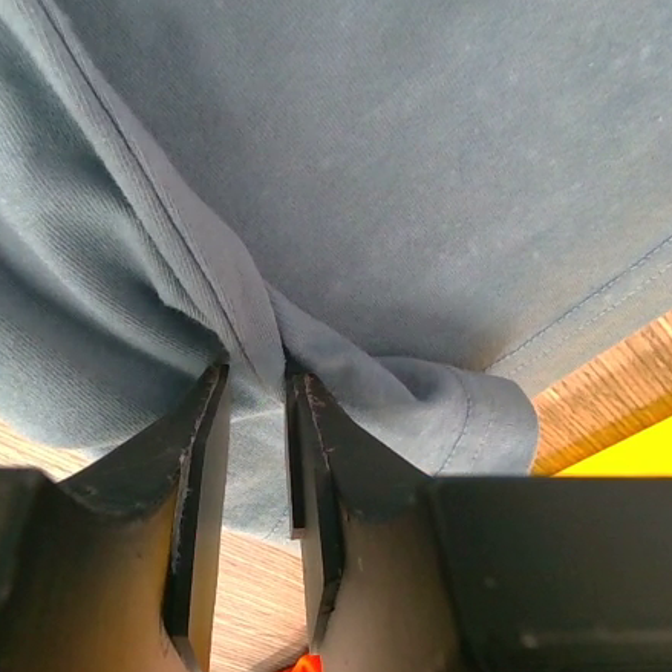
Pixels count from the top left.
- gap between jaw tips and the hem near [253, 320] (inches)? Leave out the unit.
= 0.7
